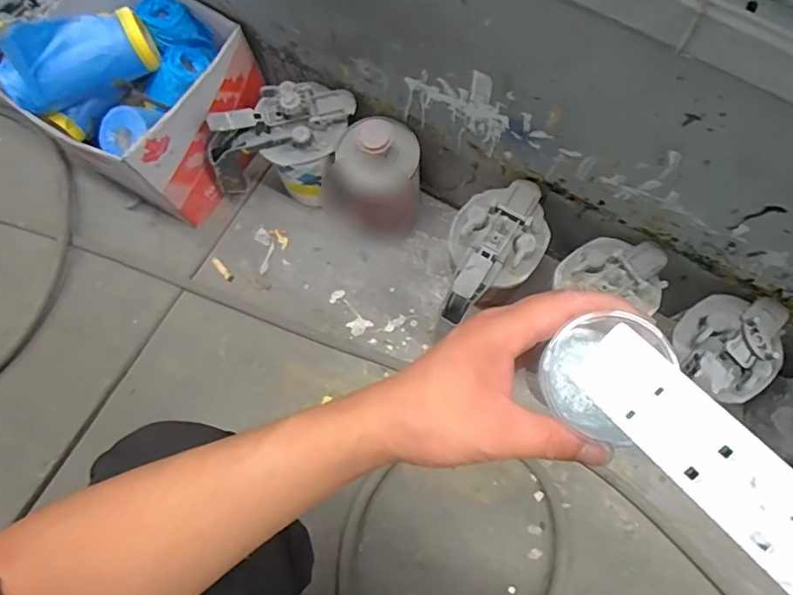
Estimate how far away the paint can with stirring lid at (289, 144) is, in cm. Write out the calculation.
Opposite edges: (207, 115), (355, 114)
Physical size ≈ 19.5 cm
Size in pixels = √((355 − 207)² + (115 − 114)²) = 148 px
Focal length ≈ 520 px
Depth = focal length × physical size / size in pixels = 520 × 19.5 / 148 = 68.5 cm
